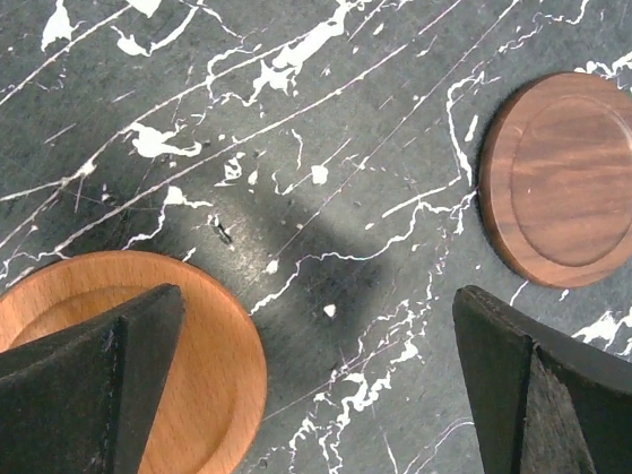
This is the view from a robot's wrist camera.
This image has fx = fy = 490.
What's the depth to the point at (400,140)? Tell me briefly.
It's roughly 18.0 centimeters from the lens.
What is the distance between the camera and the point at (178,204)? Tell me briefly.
The camera is 16.0 centimeters from the point at (178,204).
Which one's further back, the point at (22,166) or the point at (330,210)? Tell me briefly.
The point at (330,210) is further.
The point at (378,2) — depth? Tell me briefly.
Looks like 17.4 centimeters.
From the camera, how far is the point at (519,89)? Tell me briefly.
About 19.3 centimeters.
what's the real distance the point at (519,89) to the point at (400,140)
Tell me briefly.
Best guess: 5.7 centimeters.
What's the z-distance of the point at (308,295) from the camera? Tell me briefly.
Roughly 17.5 centimeters from the viewpoint.
